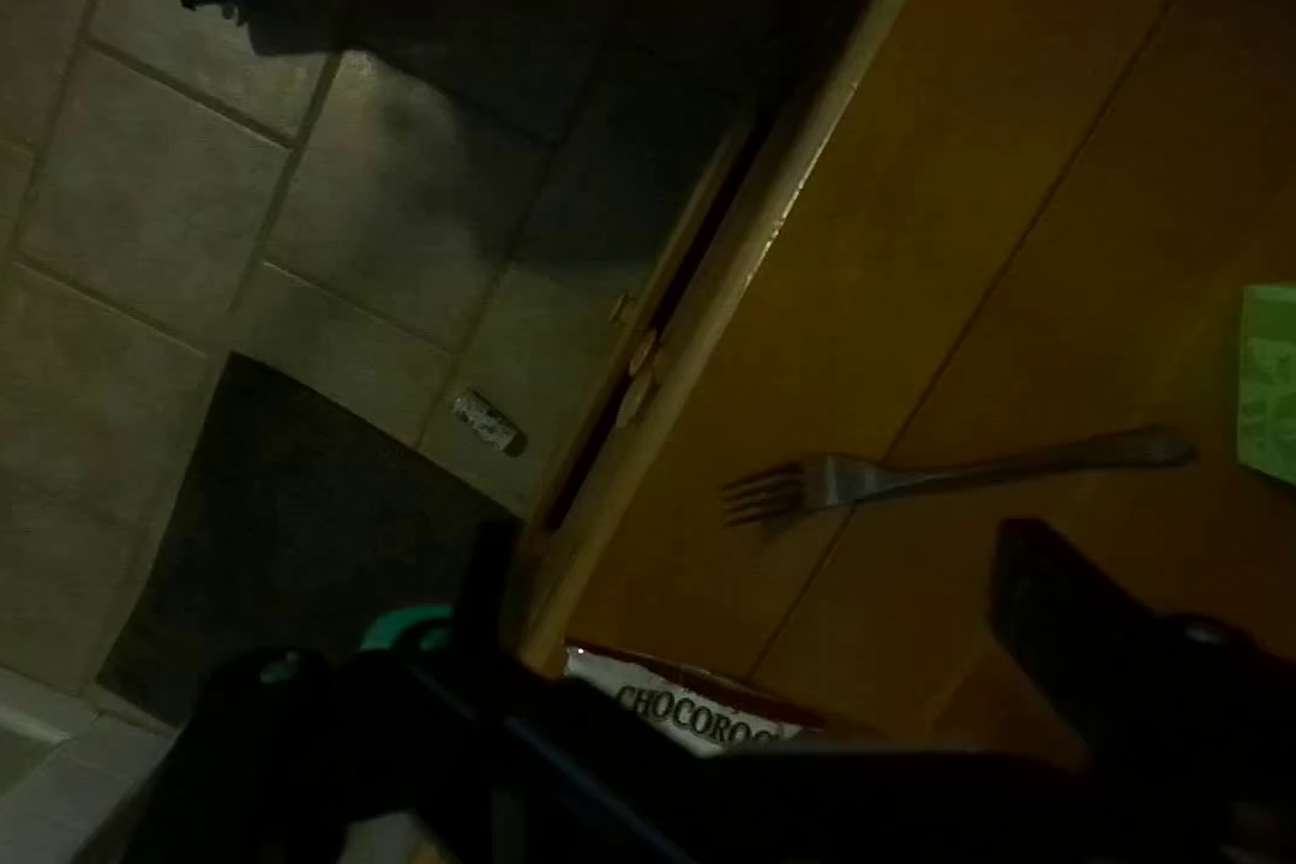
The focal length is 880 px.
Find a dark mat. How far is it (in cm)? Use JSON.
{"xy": [300, 529], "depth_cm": 124.5}
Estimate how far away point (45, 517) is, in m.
1.260
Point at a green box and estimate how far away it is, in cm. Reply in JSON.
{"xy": [1295, 396], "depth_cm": 32.5}
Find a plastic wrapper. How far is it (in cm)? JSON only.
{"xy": [679, 706], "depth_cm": 35.2}
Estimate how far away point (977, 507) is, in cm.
37.0
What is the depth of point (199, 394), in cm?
119.6
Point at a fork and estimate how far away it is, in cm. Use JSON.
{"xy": [875, 480], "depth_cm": 35.7}
